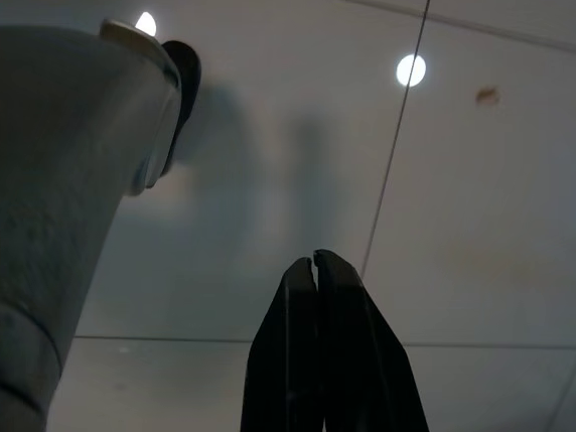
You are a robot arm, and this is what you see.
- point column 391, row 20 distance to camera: 56.4 centimetres
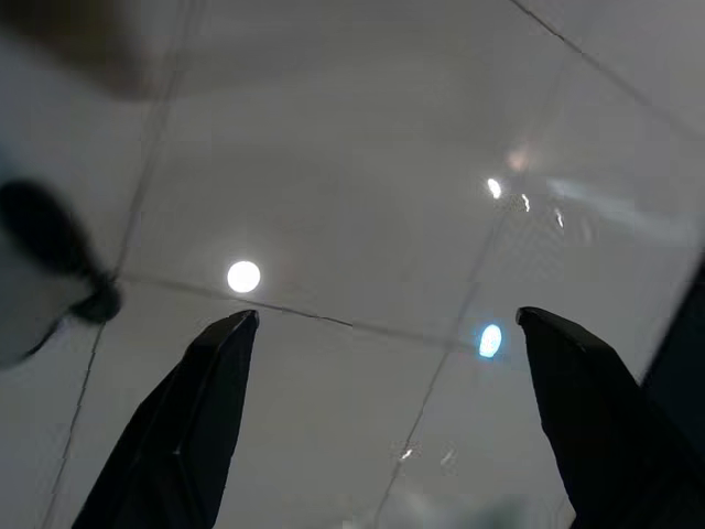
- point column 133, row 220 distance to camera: 57.1 centimetres
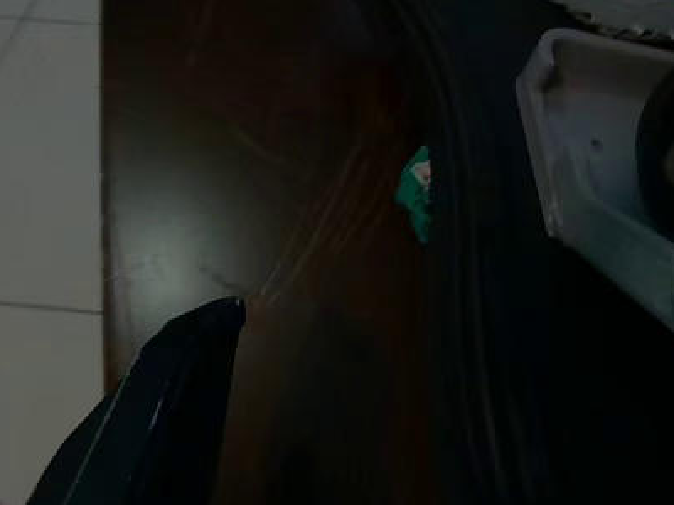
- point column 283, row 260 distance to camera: 16.6 centimetres
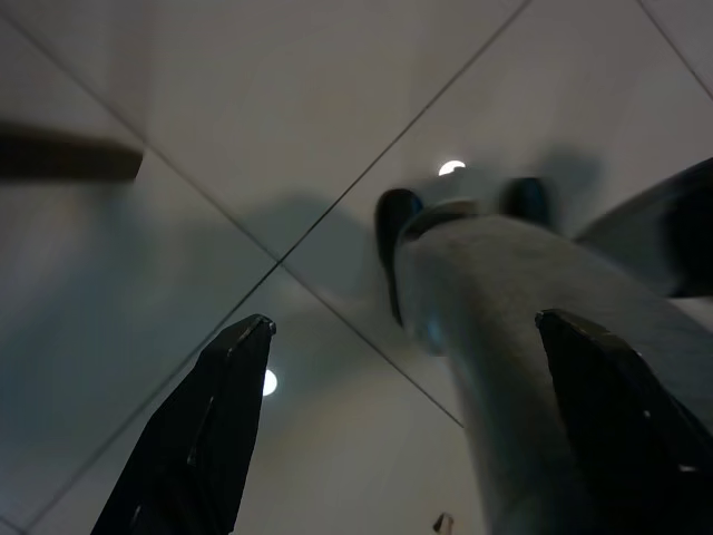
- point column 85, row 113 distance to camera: 56.1 centimetres
